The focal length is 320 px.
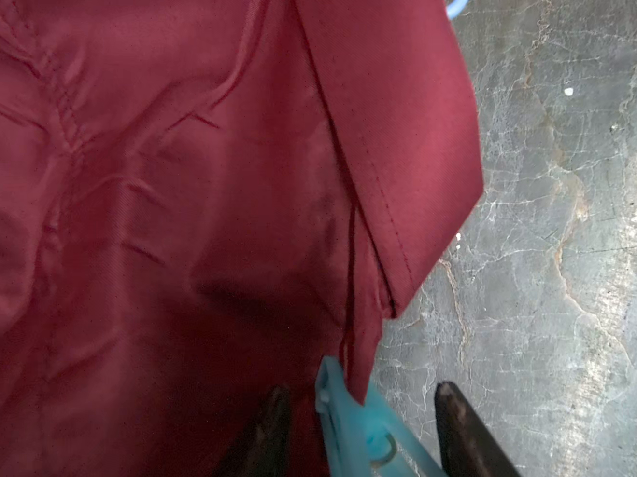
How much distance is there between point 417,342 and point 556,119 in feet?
0.50

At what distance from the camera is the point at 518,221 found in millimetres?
179

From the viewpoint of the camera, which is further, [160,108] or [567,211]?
[567,211]

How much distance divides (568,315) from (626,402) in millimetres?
48

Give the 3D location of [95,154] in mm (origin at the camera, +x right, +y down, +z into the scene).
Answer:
(-77, -28, 124)

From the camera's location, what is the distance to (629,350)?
0.513ft

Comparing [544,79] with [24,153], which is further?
[544,79]

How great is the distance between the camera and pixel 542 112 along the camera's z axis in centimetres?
17.2

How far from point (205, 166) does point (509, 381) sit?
193mm

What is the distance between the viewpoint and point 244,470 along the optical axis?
2.77 inches

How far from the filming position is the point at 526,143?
0.578 ft

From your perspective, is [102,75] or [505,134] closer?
[102,75]

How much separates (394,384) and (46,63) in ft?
0.73

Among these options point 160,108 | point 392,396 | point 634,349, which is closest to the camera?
point 160,108

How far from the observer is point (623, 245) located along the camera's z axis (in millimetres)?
156

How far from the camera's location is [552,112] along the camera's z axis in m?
0.17

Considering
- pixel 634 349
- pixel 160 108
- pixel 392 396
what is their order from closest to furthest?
pixel 160 108, pixel 634 349, pixel 392 396

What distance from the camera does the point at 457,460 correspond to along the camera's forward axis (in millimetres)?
76

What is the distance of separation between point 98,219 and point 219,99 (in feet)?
0.18

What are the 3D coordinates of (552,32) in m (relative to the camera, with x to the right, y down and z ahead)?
(0.139, -0.116, 0.169)

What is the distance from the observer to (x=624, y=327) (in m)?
0.16

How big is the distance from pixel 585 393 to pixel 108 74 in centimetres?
25.9

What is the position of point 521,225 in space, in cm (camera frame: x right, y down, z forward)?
(12.1, -0.7, 17.8)
